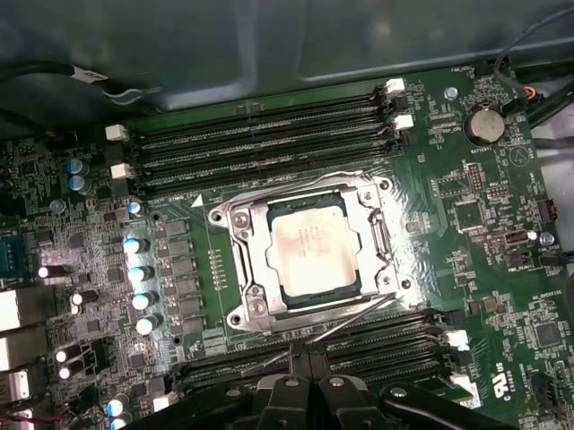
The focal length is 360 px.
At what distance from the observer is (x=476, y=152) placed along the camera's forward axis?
0.676 ft

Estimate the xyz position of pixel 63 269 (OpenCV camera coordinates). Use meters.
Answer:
(-0.116, 0.026, 0.184)

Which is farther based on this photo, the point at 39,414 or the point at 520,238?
the point at 520,238

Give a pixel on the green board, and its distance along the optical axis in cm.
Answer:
[466,197], 20.3 cm

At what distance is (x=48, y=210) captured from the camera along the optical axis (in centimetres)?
18.8

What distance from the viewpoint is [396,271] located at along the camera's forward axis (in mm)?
195

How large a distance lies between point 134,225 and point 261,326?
8.6 centimetres

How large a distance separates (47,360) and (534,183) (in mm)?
284

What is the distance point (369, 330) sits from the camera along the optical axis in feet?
0.620

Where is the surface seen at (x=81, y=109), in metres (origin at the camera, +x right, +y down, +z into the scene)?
(-0.103, -0.055, 0.178)

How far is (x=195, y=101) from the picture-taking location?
197 millimetres

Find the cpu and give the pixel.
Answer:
(311, 245)

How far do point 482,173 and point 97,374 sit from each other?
0.778 ft

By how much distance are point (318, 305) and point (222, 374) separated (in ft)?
0.199

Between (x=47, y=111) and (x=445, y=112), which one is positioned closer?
(x=47, y=111)

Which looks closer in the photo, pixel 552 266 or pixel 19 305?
pixel 19 305

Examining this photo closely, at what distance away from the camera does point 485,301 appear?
0.640ft

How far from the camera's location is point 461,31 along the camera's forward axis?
177mm

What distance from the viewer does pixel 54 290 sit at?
18.3cm
